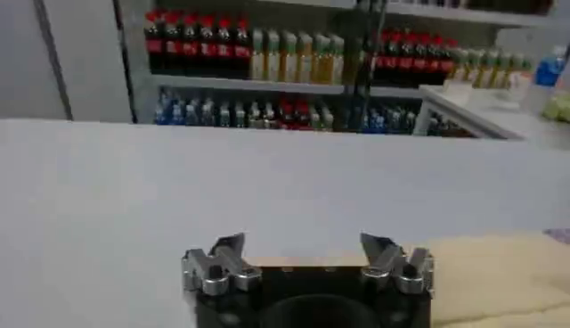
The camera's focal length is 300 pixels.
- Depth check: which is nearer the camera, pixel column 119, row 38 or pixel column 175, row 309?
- pixel column 175, row 309
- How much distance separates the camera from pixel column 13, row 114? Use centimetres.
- 181.3cm
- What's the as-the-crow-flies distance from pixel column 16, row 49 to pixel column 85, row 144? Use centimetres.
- 176.2cm
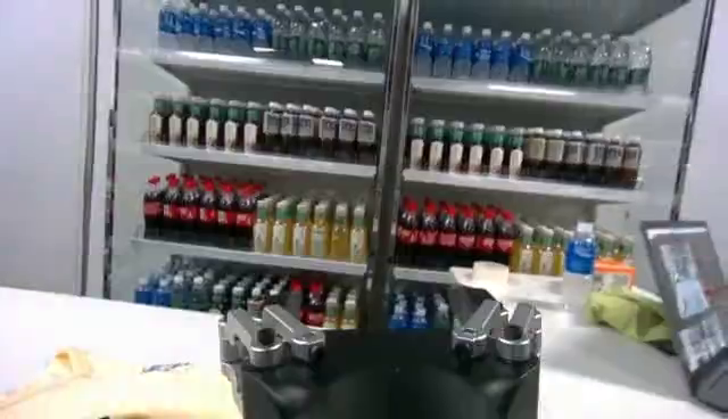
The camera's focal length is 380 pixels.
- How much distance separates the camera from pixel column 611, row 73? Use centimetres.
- 137.2cm
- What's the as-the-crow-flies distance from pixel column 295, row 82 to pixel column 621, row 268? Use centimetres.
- 128.3cm
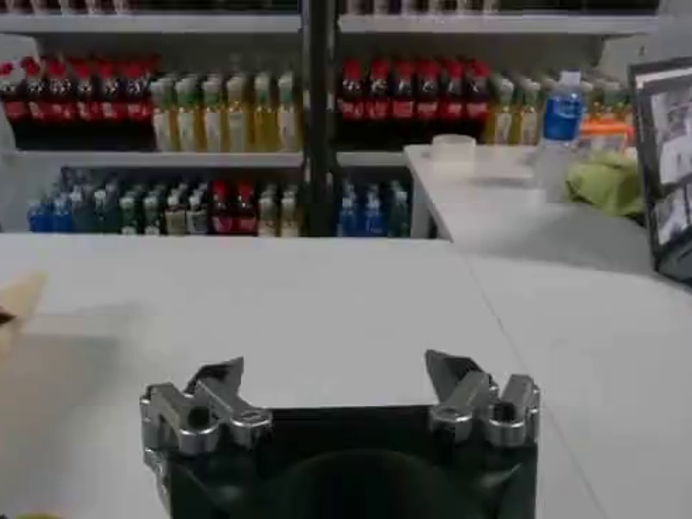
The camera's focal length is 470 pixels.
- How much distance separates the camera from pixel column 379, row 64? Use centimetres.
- 134.0cm
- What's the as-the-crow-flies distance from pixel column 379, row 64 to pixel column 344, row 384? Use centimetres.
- 115.1cm
